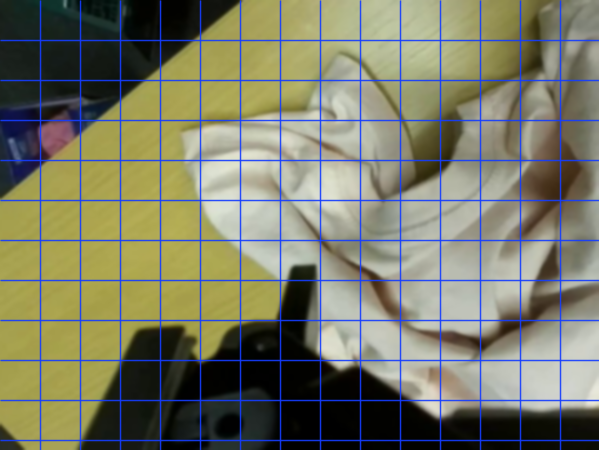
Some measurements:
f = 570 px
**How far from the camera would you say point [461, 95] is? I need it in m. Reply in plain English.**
The z-distance from the camera to point [461, 95] is 0.291 m.

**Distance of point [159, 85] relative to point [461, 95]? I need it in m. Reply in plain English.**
From point [461, 95] to point [159, 85] it is 0.170 m.

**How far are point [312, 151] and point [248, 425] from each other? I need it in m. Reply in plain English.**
Measured in 3D, the distance from point [312, 151] to point [248, 425] is 0.211 m.

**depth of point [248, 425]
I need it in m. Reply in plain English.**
The camera sees point [248, 425] at a depth of 0.118 m.

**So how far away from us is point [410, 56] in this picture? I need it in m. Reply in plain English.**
From where the picture was taken, point [410, 56] is about 0.292 m away.

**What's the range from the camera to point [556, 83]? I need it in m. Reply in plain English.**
The camera depth at point [556, 83] is 0.256 m.

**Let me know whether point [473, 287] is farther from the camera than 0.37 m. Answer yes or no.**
No

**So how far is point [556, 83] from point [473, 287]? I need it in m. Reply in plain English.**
The distance of point [556, 83] from point [473, 287] is about 0.106 m.

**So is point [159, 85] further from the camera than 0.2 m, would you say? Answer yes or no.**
Yes

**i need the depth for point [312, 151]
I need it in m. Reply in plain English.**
From the lens, point [312, 151] is about 0.312 m away.

